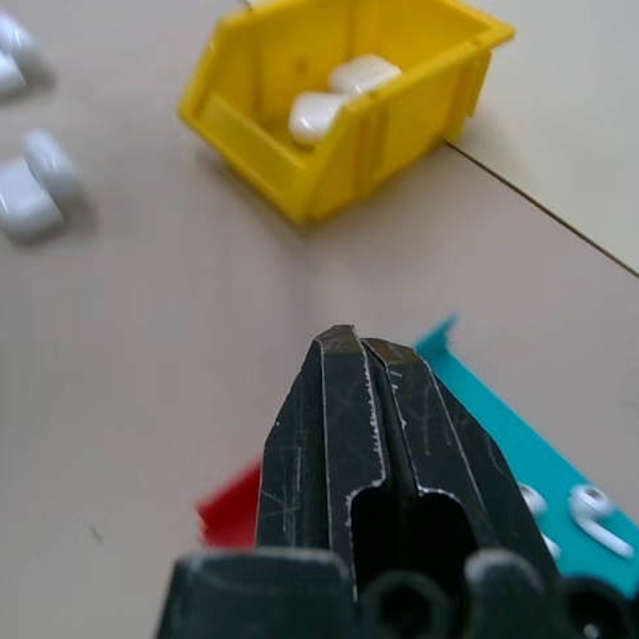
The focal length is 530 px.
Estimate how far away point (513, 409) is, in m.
0.244
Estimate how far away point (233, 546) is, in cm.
20.3
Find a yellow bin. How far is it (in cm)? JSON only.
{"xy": [302, 175], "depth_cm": 26.9}
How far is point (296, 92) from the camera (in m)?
0.343
